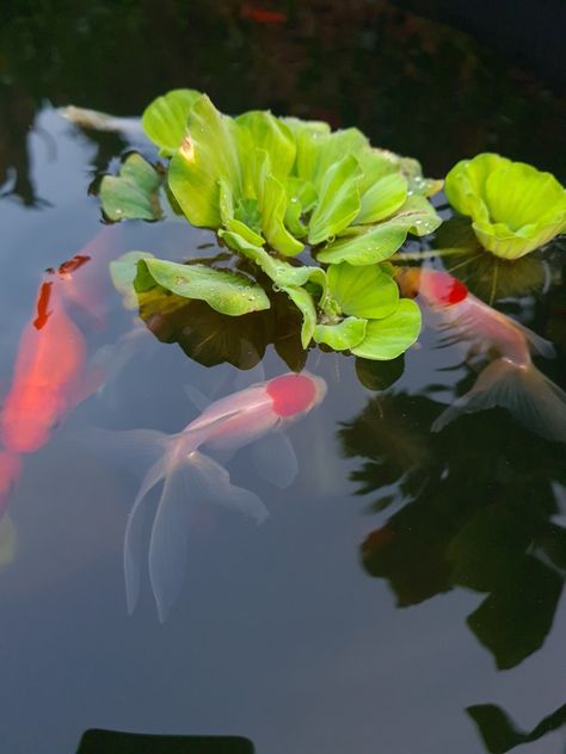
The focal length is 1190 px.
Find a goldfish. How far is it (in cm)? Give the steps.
Pixel: (205, 473)
Edges: (124, 573), (303, 372)
Size in pixels = sqrt((303 - 124)^2 + (573 - 372)^2) = 269 px
Physical size ≈ 14.7 cm
Distance from the camera = focal length * physical size / size in pixels = 1190 * 14.7 / 269 = 65.0 cm
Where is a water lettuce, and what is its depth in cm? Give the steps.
Pixel: (280, 218)
Edges: (131, 156), (418, 311)
Size in pixels = sqrt((418 - 131)^2 + (311 - 156)^2) = 326 px
Physical size ≈ 19.6 cm
Distance from the camera = focal length * physical size / size in pixels = 1190 * 19.6 / 326 = 71.5 cm
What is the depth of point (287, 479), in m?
0.651
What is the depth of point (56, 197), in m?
0.812
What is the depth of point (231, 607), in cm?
60.6
